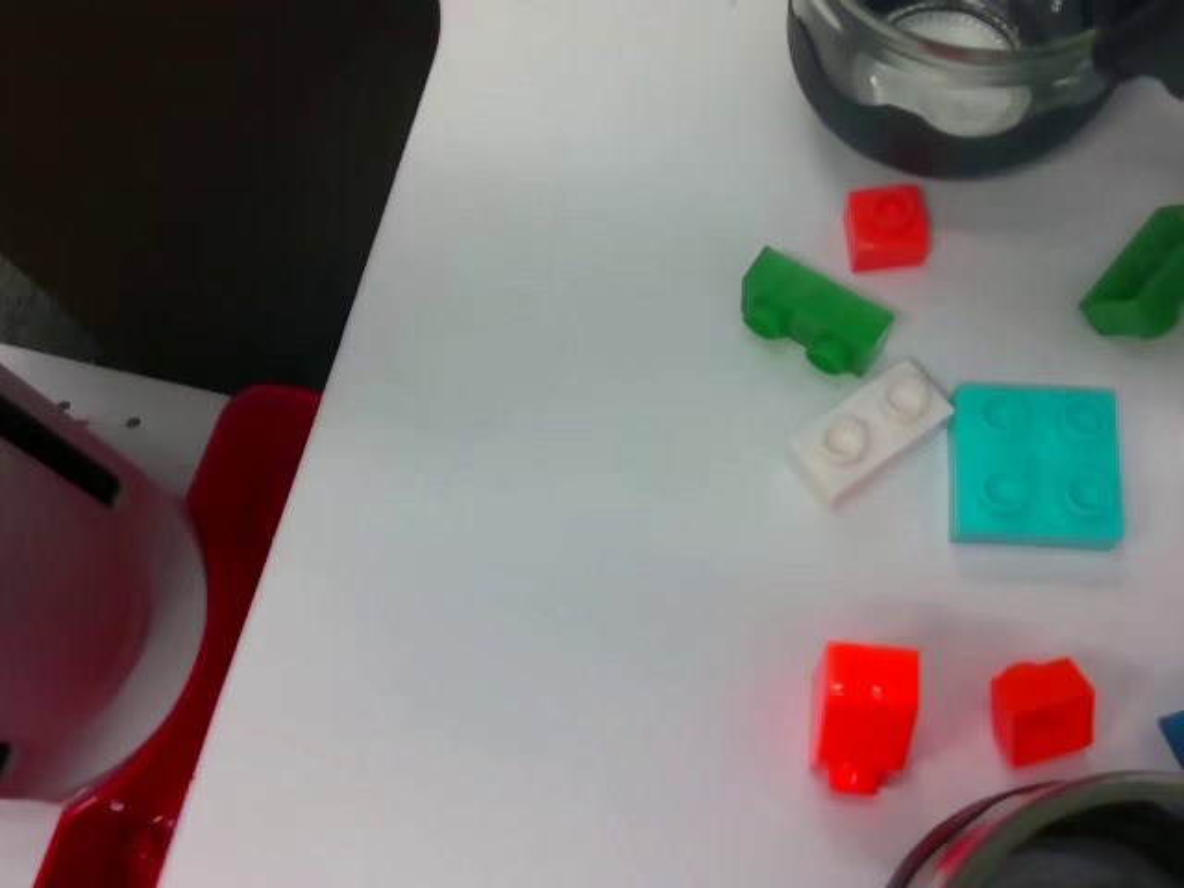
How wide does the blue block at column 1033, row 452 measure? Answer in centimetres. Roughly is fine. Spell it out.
Three centimetres.

